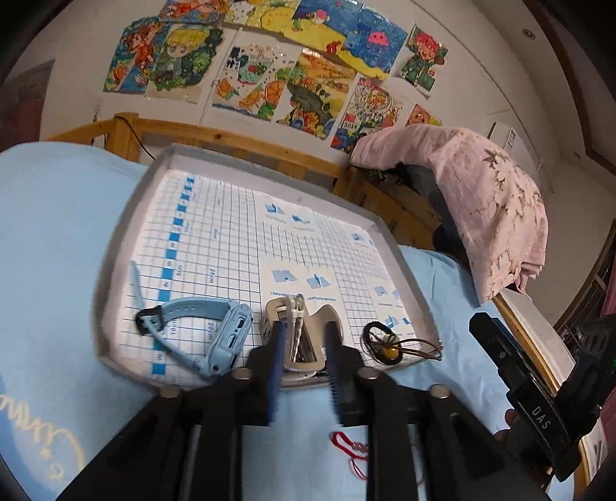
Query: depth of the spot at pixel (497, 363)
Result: Around 0.112 m
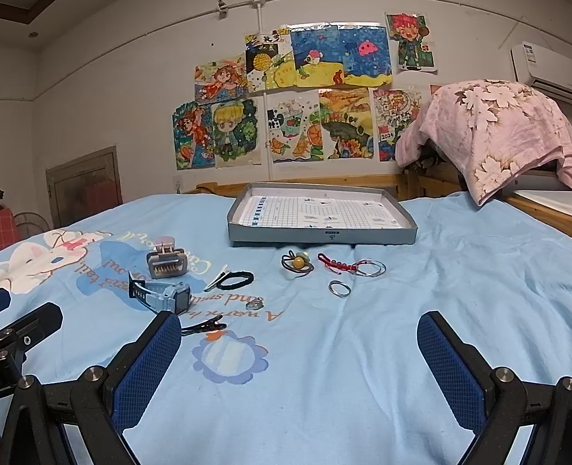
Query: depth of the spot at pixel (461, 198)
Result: Around 0.580 m
